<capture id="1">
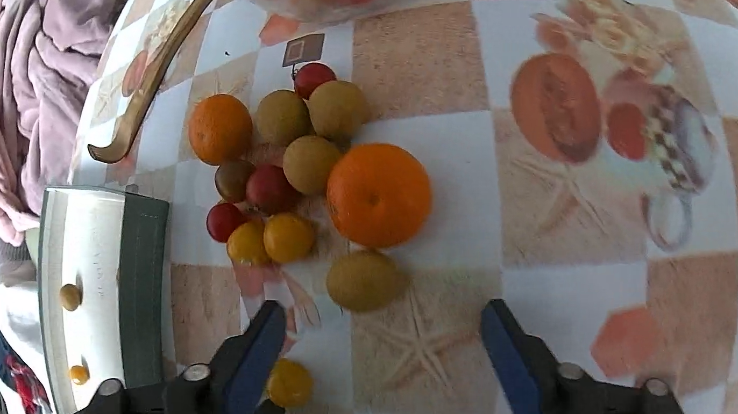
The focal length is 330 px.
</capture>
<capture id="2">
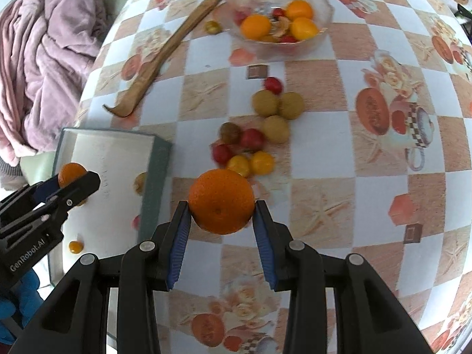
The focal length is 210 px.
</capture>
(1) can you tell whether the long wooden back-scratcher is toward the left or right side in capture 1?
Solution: left
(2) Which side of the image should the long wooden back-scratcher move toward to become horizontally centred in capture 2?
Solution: right
